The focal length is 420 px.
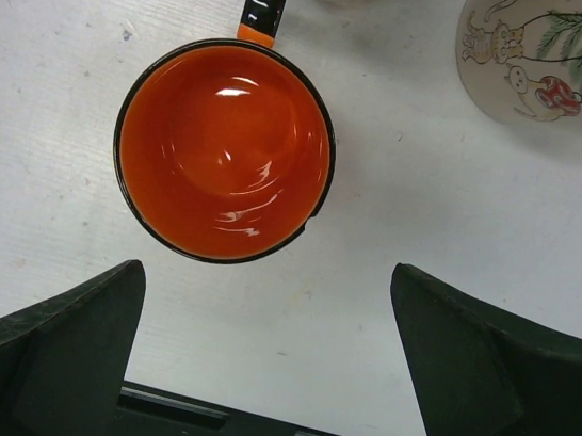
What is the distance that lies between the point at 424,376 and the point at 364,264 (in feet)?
0.526

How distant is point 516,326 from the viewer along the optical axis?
8.8 centimetres

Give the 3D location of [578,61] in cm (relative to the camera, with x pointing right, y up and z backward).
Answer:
(10.4, 5.7, -15.3)

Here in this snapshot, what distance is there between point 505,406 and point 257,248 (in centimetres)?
11.7

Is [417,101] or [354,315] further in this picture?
[354,315]

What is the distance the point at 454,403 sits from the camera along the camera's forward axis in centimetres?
9.9

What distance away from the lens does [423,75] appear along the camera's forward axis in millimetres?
243

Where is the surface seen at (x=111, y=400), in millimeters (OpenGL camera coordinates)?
(-51, -52, -117)

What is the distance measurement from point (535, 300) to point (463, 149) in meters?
0.125

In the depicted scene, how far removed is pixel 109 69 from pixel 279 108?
9.7 cm

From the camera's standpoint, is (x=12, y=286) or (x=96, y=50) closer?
(x=96, y=50)

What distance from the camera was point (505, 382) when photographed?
78 millimetres

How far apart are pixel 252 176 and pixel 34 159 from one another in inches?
5.06

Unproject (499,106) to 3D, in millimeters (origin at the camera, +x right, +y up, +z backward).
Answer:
(110, 59, -225)

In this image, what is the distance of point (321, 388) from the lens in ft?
1.007

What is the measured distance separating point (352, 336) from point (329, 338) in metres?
0.016

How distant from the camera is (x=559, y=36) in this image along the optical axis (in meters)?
0.159

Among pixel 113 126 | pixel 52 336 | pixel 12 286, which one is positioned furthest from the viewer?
pixel 12 286

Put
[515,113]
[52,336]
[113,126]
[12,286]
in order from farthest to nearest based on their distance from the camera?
[12,286], [113,126], [515,113], [52,336]

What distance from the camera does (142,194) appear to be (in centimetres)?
17.4

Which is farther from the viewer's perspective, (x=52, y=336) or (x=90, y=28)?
(x=90, y=28)

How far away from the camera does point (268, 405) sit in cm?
30.8

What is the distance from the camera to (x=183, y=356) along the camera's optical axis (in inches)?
11.41
